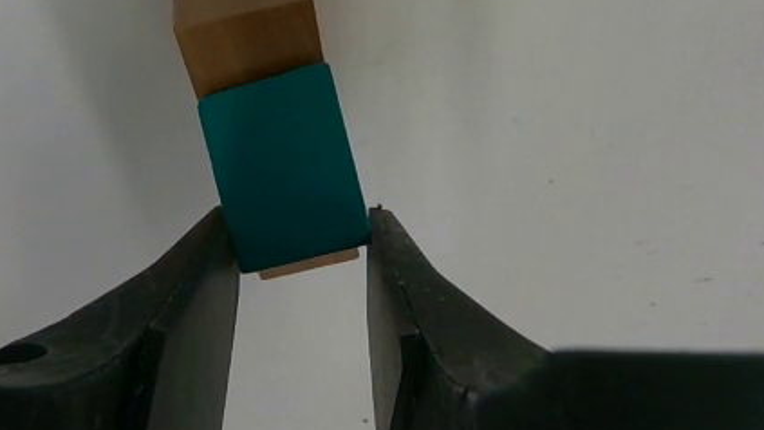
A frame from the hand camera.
Which direction and how far sideways to align the fingertips with the tan block @ (244, 2)?
-> 0.9 centimeters to the left
Please report the left/right offset of the teal block @ (275, 132) from the gripper.
-> 0.4 centimeters to the left
Quick check: fingertips to the tan block @ (244, 2), along the approach axis, how far?
-> 1.5 centimeters
